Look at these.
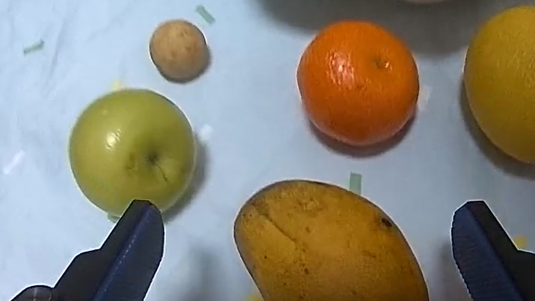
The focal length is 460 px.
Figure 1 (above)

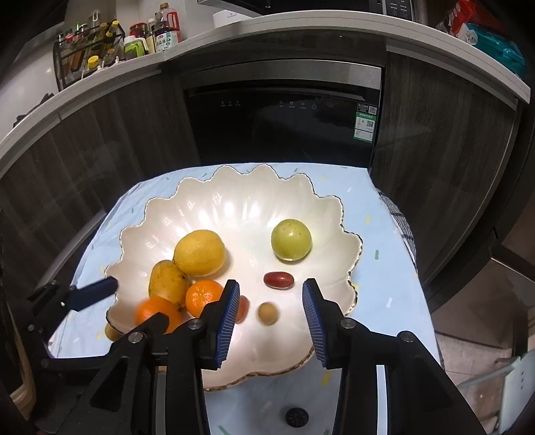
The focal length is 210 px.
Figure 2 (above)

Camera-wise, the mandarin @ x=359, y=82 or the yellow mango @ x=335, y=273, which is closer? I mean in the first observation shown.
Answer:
Going with the yellow mango.
